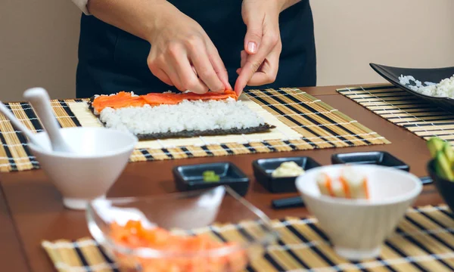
Looking at this photo, what's the depth of the black square dish near <219, 168> in centimetres?

96.7

Which of these two is further from the camera: the sushi roll near <177, 115>, the white pestle near <47, 118>?

sushi roll

Range to the spot at <142, 162> in centimetres?

103.7

Camera distance of the white bowl near <361, 214> in centimetres?

79.6

What is the distance between the camera and the black ceramic dish near <370, 159> in centimetres?

100.8

How far from the camera would you say the spot at <132, 71> is in centimetres?

144.9

